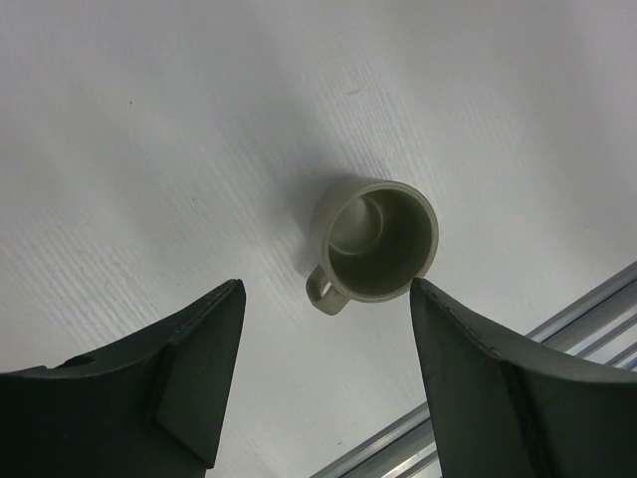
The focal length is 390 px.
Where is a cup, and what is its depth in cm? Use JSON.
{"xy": [374, 226], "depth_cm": 25.1}
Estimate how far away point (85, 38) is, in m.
0.191
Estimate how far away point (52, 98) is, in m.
0.194
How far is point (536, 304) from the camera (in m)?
0.316
